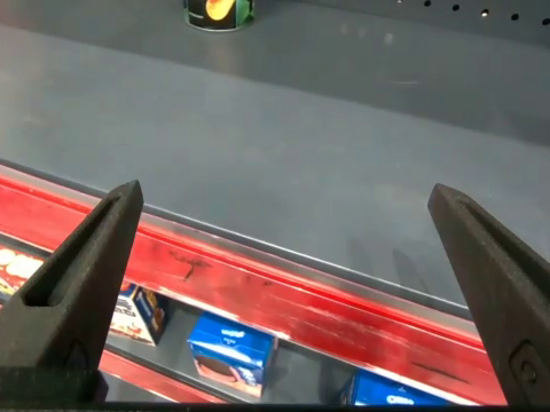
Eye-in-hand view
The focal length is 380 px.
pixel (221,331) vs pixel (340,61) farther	pixel (221,331)
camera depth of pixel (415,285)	8 inches
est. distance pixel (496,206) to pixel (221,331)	14 inches
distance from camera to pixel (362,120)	11 inches
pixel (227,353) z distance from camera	19 inches
